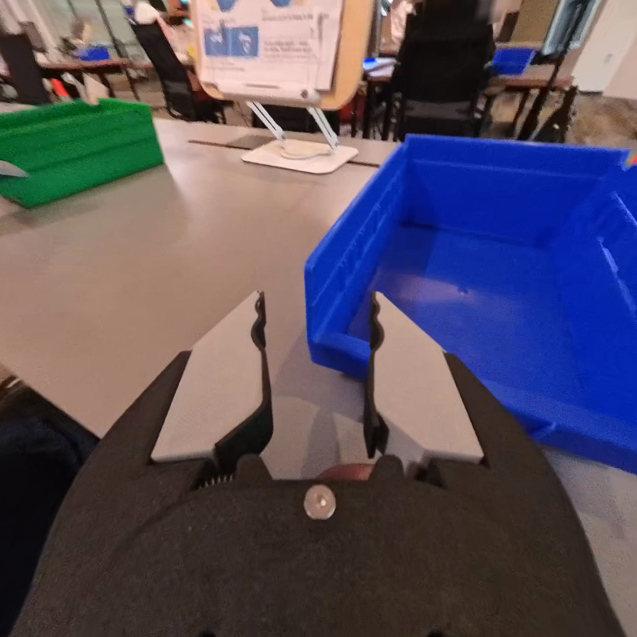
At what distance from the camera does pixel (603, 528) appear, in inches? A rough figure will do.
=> Around 6 in.
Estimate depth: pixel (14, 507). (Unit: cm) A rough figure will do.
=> About 24 cm.
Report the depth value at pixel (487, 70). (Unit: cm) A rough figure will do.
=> It's roughly 142 cm from the lens.
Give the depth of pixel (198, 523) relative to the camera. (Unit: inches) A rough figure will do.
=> It's 2 in away.
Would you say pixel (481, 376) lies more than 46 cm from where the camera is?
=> Nope.
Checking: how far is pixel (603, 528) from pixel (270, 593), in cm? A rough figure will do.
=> 21 cm or so.
